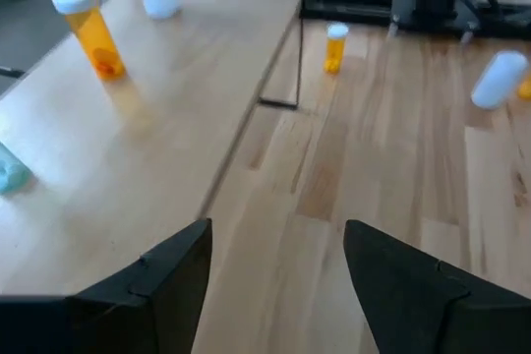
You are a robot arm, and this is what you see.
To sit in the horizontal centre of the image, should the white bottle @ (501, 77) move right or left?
left

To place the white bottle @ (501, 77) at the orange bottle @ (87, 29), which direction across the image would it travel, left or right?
left

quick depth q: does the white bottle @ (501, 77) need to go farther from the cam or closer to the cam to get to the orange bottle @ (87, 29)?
closer

